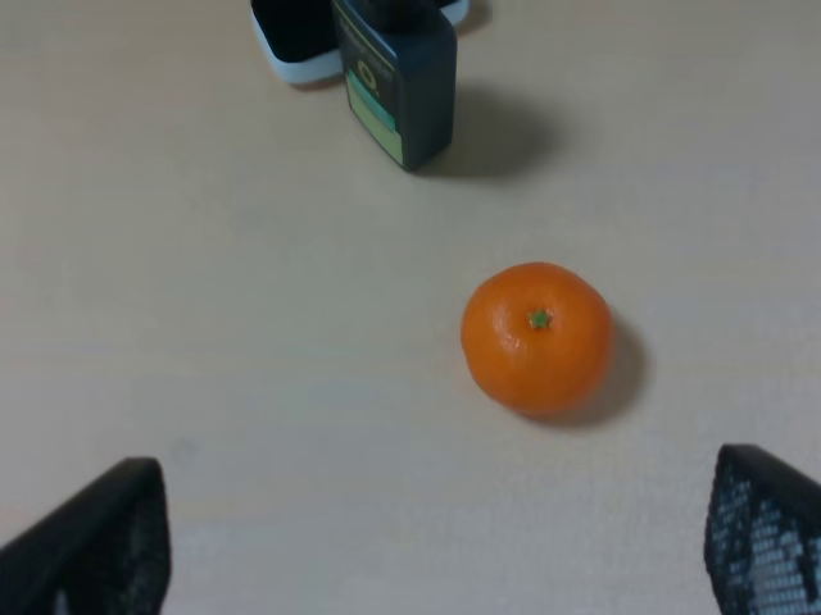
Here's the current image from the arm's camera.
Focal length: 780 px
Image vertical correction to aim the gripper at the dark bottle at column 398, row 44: Up.
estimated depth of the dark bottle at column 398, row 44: 37.1cm.
